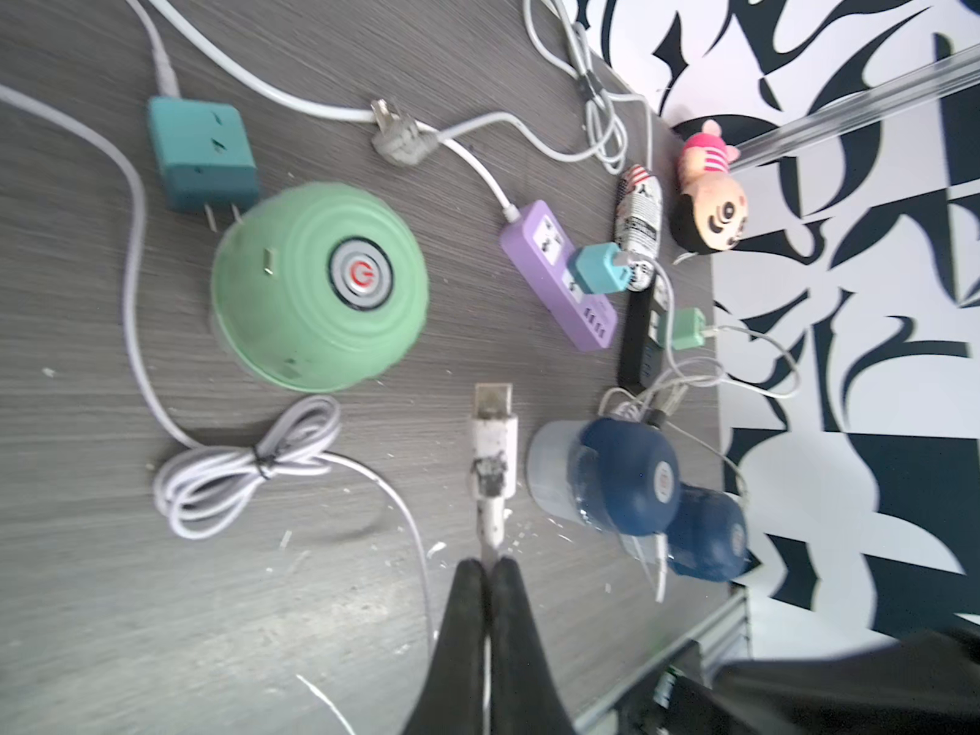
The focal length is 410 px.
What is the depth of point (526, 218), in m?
0.368
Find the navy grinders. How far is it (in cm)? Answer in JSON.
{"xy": [625, 486], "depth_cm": 30.8}
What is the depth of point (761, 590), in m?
0.702
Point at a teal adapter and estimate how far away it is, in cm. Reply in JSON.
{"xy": [201, 156], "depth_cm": 20.7}
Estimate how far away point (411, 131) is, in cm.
29.2
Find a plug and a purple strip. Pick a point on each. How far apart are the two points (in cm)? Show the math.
Plug: pixel (492, 440), depth ≈ 8.6 cm
Purple strip: pixel (558, 284), depth ≈ 39.0 cm
Offset in the image plane ≈ 10.7 cm
Depth offset = 39.0 − 8.6 = 30.4 cm
Distance = √(offset in the image plane² + depth offset²) = √(10.7² + 30.4²) = 32.2 cm
